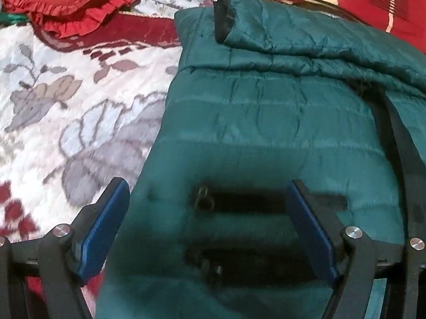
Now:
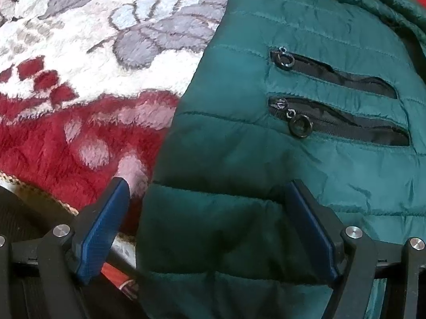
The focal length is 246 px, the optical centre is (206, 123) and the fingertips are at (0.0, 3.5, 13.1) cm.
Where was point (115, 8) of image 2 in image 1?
[65, 126]
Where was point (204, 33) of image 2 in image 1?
[136, 165]
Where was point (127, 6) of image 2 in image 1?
[74, 125]
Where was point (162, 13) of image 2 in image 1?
[104, 134]
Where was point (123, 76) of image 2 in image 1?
[71, 212]
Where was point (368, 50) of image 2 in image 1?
[319, 149]
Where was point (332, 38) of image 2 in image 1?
[274, 145]
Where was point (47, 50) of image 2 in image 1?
[12, 175]
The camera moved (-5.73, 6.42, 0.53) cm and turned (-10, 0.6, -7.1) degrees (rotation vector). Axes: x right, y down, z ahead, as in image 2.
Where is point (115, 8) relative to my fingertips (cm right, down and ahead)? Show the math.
Match in image 1: (65, 126)
Lens distortion: too large to triangulate
Depth: about 22.3 cm
Right of the camera: about -9.5 cm
Down from the camera: about -12.0 cm
Offset = (right, down, depth) - fingertips = (-9.5, -12.0, 22.3) - (0.0, 3.5, 13.1) = (-9.5, -15.5, 9.2) cm
Between the fingers? no
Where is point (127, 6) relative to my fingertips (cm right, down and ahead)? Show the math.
Match in image 1: (74, 125)
Lens distortion: too large to triangulate
Depth: about 22.4 cm
Right of the camera: about -8.2 cm
Down from the camera: about -12.0 cm
Offset = (right, down, depth) - fingertips = (-8.2, -12.0, 22.4) - (0.0, 3.5, 13.1) = (-8.2, -15.5, 9.3) cm
Between the fingers? no
